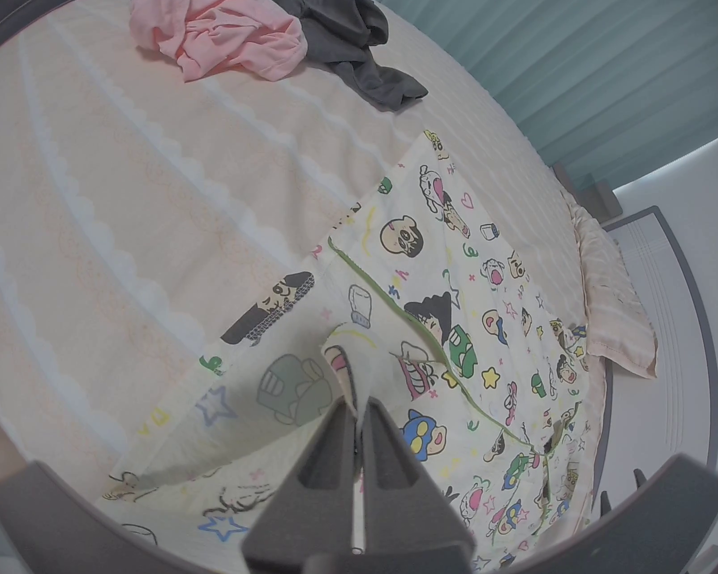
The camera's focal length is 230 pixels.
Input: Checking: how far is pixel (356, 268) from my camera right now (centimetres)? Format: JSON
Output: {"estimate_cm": 16.9}
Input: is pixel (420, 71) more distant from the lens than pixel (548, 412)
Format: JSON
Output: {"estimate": true}
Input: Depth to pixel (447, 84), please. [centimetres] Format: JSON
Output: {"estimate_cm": 44.9}
